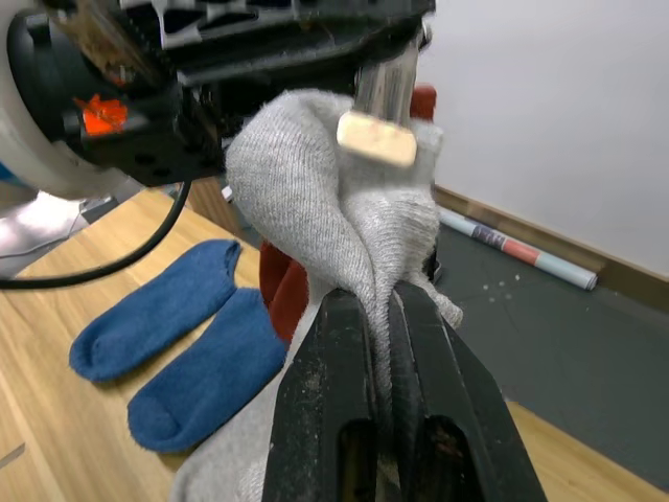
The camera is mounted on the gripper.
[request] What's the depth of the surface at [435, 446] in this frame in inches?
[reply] 2.3
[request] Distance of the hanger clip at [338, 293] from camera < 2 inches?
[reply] Not in frame.
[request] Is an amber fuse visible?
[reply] No.
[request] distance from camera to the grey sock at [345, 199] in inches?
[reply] 4.0
